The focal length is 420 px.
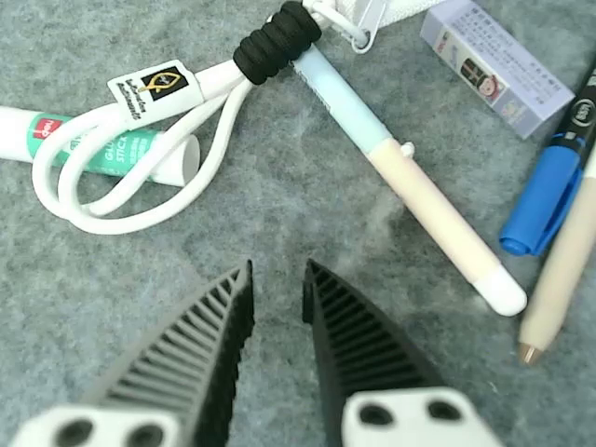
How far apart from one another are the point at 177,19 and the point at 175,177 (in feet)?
0.25

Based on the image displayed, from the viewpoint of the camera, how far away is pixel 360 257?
15.4 cm

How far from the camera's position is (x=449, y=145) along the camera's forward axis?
162mm

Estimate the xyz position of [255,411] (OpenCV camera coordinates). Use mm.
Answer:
(-14, 64, 144)

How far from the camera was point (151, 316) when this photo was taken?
153mm

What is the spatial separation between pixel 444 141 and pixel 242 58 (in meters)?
0.08

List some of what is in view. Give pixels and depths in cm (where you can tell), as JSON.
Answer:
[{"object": "cream pencil", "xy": [563, 276], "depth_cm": 13.9}, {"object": "glue stick", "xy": [116, 154], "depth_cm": 14.8}, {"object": "lilac eraser", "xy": [494, 57], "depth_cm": 15.2}, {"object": "looped white cable", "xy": [140, 190]}, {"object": "blue marker", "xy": [544, 196], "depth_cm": 14.5}]

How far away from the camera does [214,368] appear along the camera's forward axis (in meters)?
0.09

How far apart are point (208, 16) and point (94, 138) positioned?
7.3 centimetres

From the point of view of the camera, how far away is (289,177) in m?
0.16

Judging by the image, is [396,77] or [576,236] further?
[396,77]

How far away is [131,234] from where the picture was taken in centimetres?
16.0

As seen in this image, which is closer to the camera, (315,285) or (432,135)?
(315,285)

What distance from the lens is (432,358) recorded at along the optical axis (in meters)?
0.15

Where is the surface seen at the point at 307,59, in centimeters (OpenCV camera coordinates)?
(0.4, -6.3, 16.1)

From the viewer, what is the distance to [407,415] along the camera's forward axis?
7.2cm

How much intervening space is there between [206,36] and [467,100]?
0.11 m

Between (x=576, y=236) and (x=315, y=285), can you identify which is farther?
(x=576, y=236)
